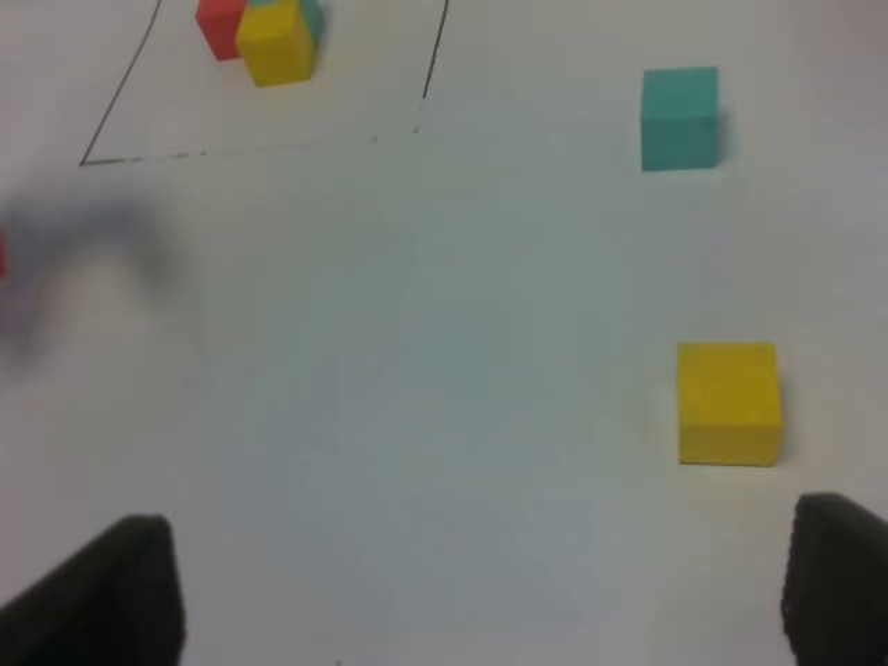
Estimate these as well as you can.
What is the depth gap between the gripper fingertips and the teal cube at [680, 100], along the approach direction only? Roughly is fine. about 35 cm
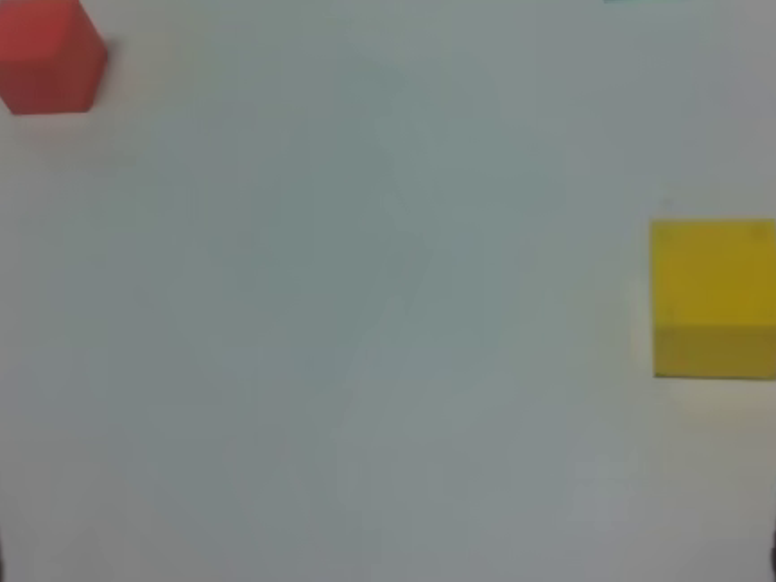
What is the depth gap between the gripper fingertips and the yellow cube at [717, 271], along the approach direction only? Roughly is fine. about 20 cm
